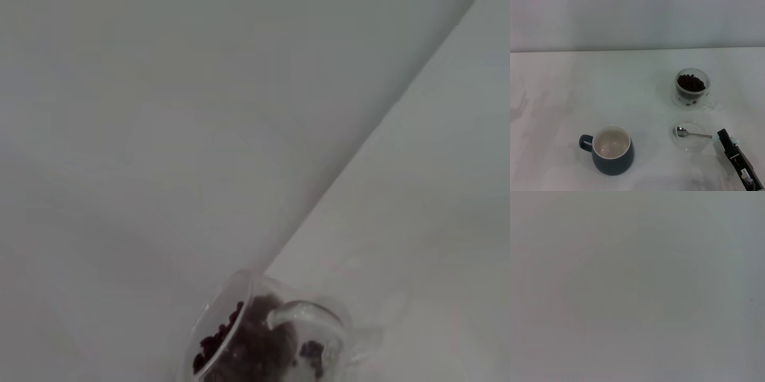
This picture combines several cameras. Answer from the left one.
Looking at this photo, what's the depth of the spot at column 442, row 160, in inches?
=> 15.0
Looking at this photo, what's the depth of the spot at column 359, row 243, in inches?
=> 15.9
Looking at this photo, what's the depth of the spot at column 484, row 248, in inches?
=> 11.7
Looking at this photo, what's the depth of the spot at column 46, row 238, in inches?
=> 19.1
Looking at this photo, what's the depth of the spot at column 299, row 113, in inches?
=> 19.8
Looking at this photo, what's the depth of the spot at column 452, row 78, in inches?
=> 17.5
